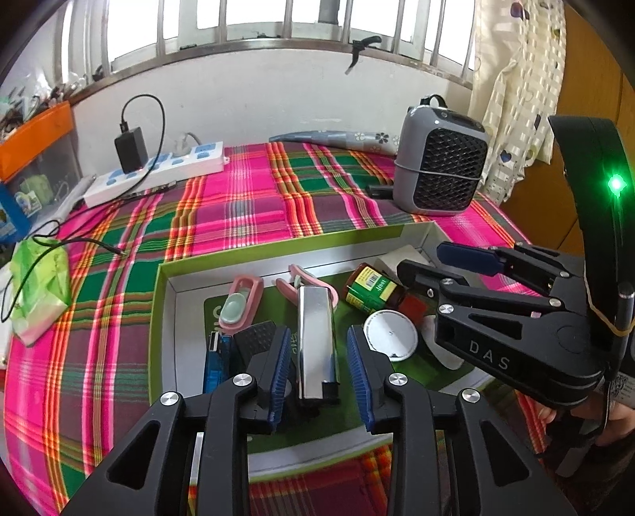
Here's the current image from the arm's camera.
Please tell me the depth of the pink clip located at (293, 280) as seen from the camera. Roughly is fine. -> approx. 18 cm
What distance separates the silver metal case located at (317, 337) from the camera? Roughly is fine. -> approx. 13 cm
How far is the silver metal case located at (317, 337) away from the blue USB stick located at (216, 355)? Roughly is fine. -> approx. 6 cm
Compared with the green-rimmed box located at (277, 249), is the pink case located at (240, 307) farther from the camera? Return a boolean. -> false
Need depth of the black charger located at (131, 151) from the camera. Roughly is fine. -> approx. 25 cm
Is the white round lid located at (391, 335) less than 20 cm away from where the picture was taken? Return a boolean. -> true
